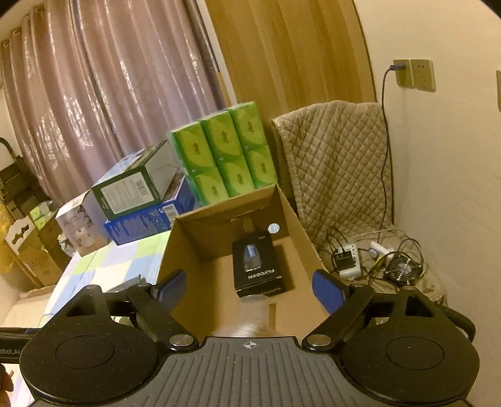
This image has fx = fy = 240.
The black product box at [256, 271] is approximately 78 millimetres in width.
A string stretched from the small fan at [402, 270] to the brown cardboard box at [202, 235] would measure 636 millimetres.
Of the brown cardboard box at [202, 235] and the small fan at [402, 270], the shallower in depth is the brown cardboard box.
